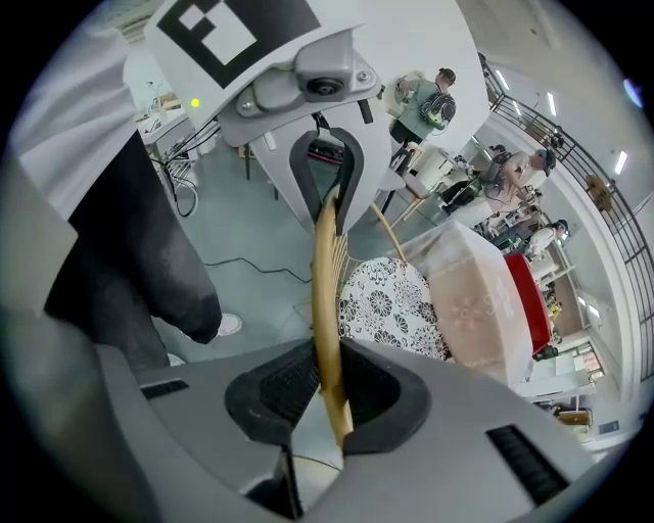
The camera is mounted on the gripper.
Operator: What's the depth of the spot at pixel (286, 267) in this frame?
A) 24.8 cm
B) 86.3 cm
C) 46.2 cm
D) 160.9 cm
Robot: B)
Operator: What's the distance to the spot at pixel (203, 218) from the camera position?
A) 23.8 cm
B) 12.9 cm
C) 44.0 cm
D) 81.3 cm
Robot: D)
Operator: Hey, which is nearer the camera, the spot at pixel (365, 250) or the spot at pixel (302, 133)?
A) the spot at pixel (365, 250)
B) the spot at pixel (302, 133)
Robot: B)
